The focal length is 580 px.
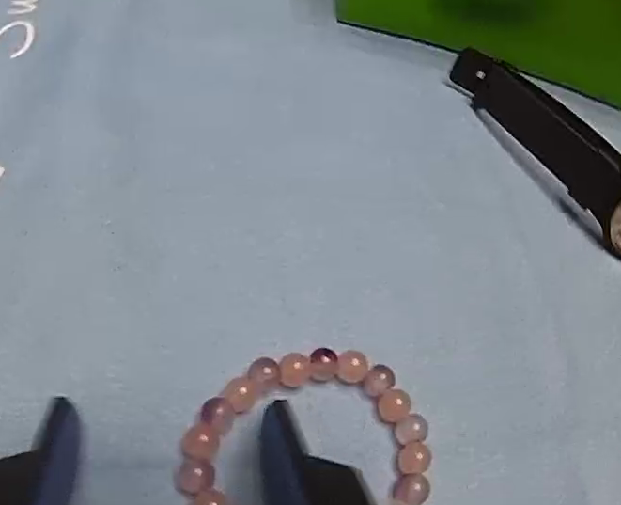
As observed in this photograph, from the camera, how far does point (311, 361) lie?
0.142 metres

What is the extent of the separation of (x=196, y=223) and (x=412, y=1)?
0.140 meters

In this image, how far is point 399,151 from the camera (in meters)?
0.196

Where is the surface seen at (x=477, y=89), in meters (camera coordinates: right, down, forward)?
(0.067, -0.062, 0.212)

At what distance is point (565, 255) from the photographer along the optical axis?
0.190 metres

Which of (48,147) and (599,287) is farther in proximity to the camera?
(599,287)

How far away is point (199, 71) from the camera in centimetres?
19.5

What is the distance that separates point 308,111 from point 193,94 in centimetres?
4.0

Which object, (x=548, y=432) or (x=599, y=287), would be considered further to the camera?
(x=599, y=287)

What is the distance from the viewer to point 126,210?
154 millimetres

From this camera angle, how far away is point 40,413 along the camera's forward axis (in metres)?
0.117

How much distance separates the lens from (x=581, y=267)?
0.621 ft

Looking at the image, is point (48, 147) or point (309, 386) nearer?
point (309, 386)

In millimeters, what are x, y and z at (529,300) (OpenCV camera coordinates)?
(70, 14, 174)

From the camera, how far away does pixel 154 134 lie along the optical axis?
0.172m

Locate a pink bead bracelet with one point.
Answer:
(309,452)

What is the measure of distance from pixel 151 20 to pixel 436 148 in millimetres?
118

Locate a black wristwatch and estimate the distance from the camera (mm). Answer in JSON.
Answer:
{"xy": [577, 161], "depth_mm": 192}

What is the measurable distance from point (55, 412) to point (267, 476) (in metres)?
0.047
